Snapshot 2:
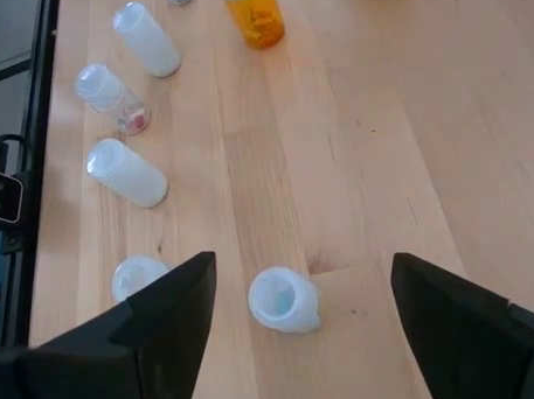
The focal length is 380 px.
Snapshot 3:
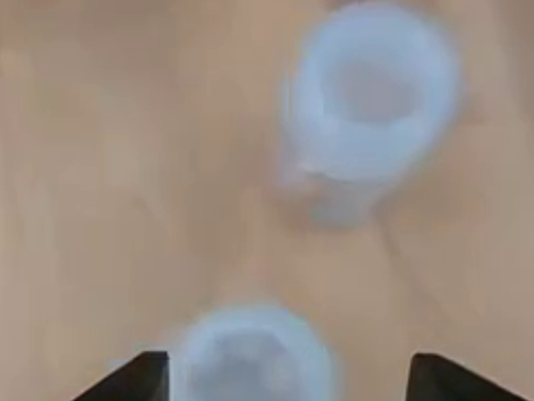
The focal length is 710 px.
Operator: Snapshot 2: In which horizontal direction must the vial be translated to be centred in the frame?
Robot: right
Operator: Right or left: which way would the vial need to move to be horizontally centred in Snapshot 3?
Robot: left
